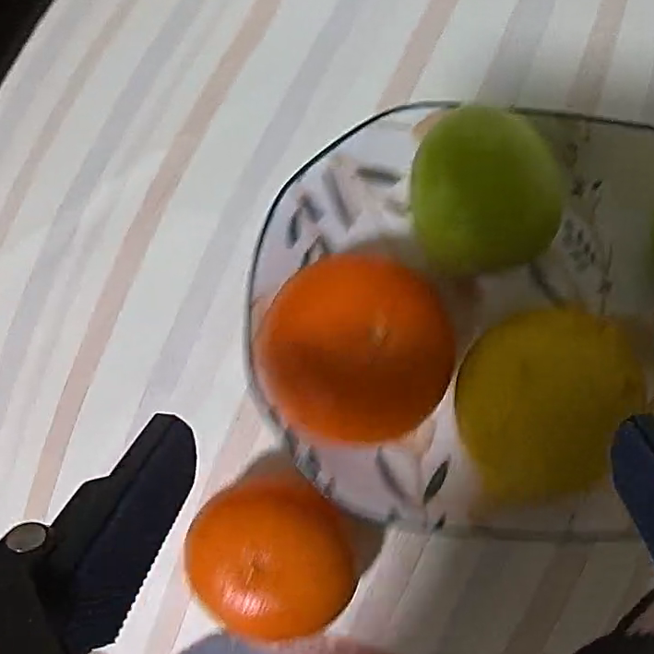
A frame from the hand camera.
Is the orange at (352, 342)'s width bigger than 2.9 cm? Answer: yes
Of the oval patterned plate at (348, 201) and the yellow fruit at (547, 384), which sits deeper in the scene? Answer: the oval patterned plate
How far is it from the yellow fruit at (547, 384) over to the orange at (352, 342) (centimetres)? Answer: 5.6 cm
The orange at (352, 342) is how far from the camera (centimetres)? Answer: 16.1 cm
